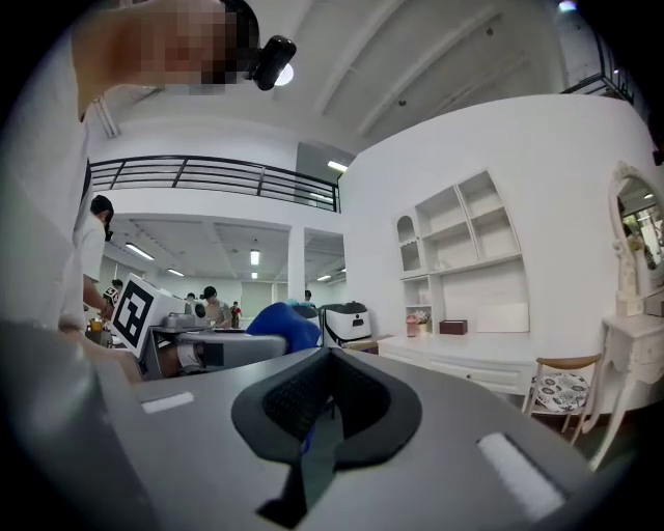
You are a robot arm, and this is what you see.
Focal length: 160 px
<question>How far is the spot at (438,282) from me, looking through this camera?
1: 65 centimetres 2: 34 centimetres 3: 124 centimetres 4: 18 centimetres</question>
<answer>3</answer>
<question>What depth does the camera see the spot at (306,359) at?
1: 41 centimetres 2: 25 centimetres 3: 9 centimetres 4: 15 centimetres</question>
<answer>3</answer>
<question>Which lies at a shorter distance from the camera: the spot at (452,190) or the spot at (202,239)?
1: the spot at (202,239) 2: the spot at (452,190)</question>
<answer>2</answer>
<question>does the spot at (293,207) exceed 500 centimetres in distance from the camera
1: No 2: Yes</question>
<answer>1</answer>
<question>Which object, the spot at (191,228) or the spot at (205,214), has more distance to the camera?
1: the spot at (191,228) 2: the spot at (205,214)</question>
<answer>1</answer>
